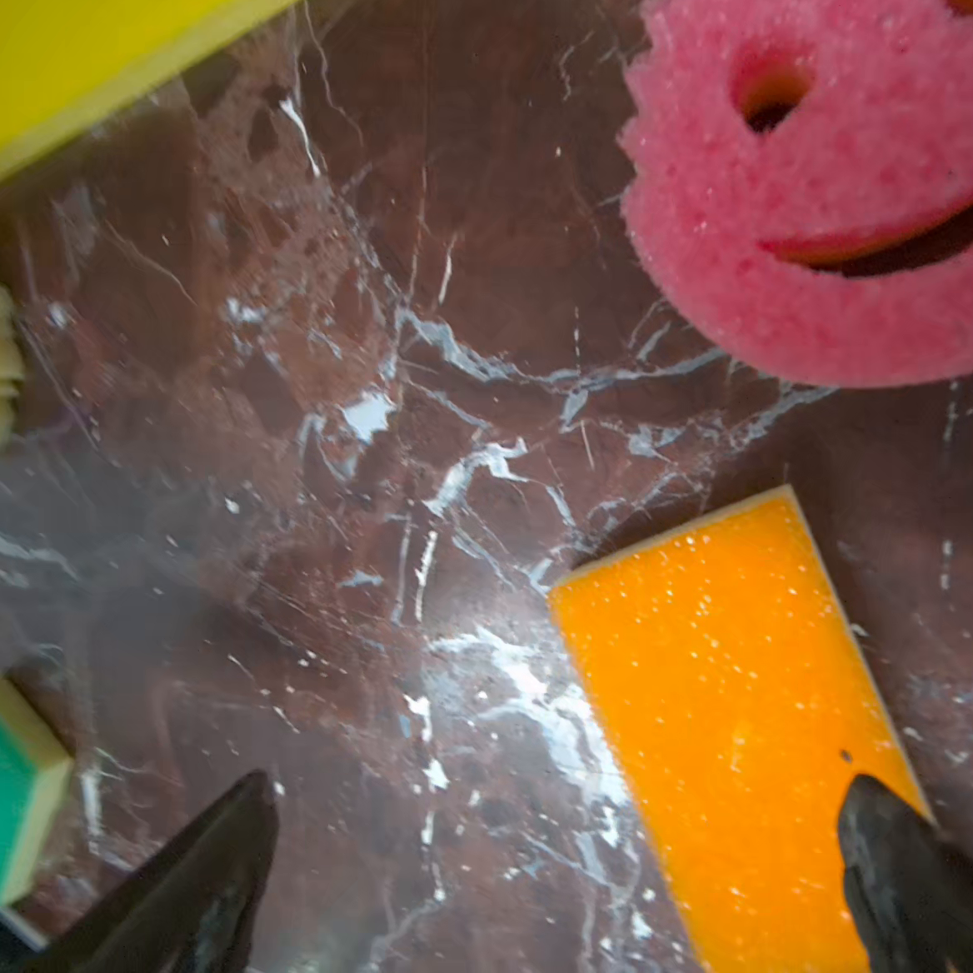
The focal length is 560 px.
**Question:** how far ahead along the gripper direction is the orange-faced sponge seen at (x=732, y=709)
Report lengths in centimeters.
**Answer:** 4.3

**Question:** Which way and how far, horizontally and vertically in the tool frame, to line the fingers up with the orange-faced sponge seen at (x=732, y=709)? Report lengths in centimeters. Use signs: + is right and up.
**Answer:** [4.9, -2.8]

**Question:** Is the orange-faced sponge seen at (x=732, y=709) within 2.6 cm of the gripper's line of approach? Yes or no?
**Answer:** no

